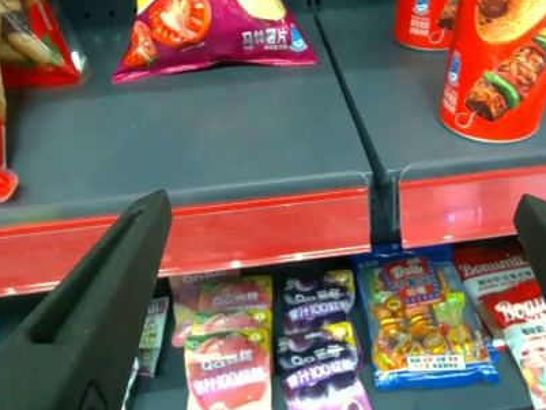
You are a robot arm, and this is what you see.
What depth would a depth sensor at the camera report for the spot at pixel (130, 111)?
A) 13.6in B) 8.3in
A
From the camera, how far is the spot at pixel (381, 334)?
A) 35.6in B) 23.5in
B
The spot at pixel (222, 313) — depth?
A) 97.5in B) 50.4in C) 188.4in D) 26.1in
D
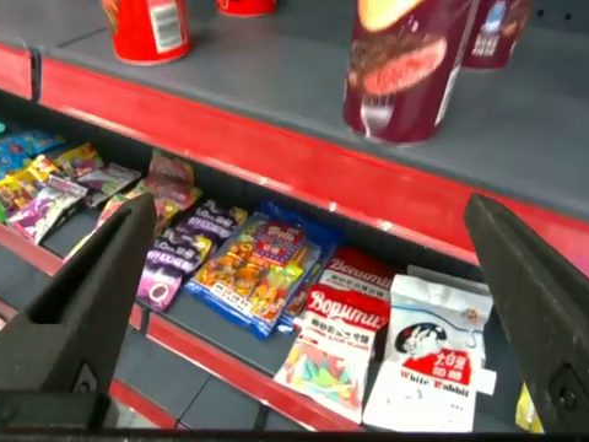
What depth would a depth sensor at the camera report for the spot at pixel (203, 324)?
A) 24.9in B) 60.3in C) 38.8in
A
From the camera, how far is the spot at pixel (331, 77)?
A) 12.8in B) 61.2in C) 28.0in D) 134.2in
A
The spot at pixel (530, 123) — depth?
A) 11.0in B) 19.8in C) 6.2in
A
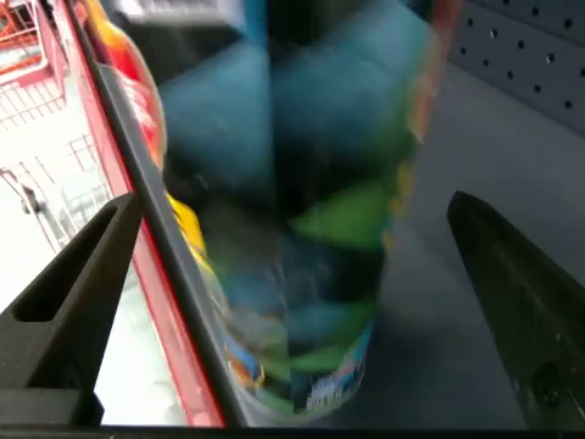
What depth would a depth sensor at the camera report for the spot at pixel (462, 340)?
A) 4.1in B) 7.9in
B
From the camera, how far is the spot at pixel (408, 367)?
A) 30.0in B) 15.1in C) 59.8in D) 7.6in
D
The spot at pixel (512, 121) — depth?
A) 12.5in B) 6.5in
A
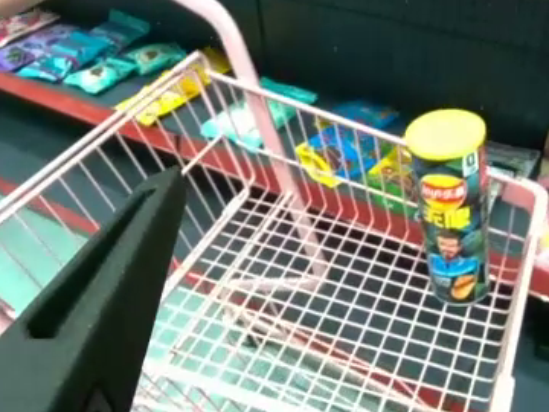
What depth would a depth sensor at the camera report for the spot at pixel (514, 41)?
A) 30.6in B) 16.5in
A
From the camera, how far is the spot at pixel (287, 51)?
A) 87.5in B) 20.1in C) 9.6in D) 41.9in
D
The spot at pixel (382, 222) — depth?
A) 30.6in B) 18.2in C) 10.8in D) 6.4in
A
